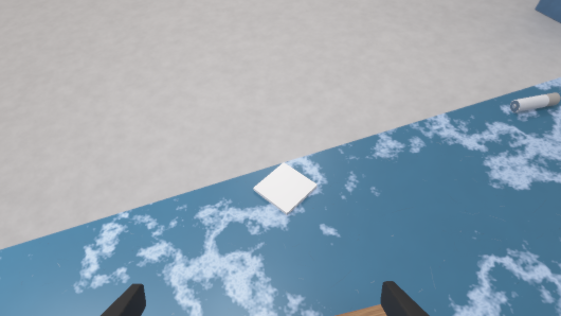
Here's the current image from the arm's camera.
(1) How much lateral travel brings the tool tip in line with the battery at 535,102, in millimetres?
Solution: Right: 316 mm
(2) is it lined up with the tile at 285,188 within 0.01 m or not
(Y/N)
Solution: N
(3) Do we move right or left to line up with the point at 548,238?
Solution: Right
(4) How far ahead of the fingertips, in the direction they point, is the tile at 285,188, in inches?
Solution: 8.6 in
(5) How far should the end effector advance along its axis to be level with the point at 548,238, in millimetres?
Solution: 157 mm
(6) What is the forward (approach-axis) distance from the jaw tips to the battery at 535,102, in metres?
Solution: 0.282 m
